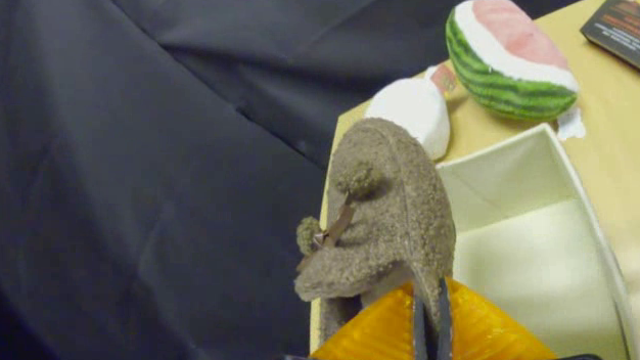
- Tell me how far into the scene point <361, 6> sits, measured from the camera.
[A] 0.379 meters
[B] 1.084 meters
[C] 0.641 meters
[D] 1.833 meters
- [C]
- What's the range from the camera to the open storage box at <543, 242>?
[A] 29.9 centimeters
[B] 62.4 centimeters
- [A]
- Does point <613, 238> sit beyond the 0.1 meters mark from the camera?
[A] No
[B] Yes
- [B]
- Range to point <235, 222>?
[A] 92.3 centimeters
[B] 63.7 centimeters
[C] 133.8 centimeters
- [A]
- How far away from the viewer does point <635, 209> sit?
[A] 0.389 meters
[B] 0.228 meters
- [B]
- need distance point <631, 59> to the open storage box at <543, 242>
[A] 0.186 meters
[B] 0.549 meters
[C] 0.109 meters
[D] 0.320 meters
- [D]
